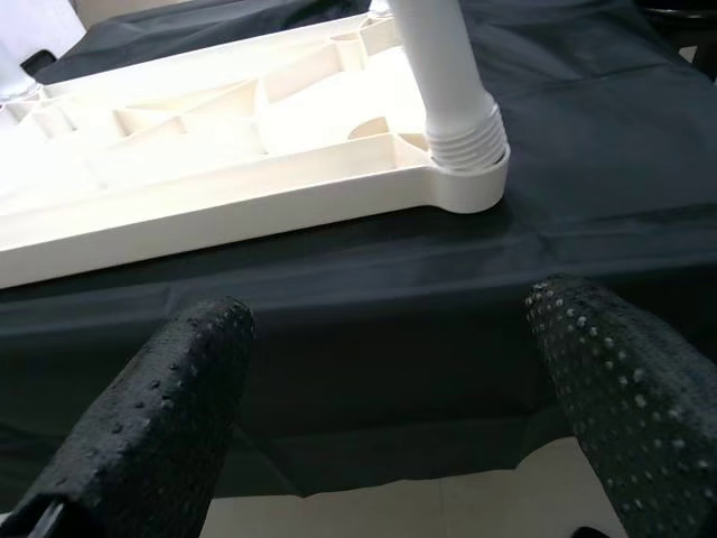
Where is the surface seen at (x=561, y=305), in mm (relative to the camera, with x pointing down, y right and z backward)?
(7, 38, -85)

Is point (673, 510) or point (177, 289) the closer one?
point (673, 510)

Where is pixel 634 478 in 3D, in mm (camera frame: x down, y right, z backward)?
(32, 42, -68)

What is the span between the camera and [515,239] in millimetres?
311

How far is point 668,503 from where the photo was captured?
0.201 ft

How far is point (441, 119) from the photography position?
278 millimetres

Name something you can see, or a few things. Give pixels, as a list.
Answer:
- leg [448, 79]

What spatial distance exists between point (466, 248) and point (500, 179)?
52 millimetres

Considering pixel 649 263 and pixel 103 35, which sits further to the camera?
pixel 103 35

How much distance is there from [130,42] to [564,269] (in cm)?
89.0

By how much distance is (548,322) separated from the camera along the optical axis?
3.56 inches

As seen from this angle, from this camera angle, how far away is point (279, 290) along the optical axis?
0.32m

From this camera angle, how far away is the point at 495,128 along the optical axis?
282 mm

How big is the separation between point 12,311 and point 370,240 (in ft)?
0.96

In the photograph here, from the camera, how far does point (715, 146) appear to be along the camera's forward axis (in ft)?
1.12

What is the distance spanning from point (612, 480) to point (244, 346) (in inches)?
2.76

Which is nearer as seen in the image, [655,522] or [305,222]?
[655,522]

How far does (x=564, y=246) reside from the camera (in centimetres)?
30.2
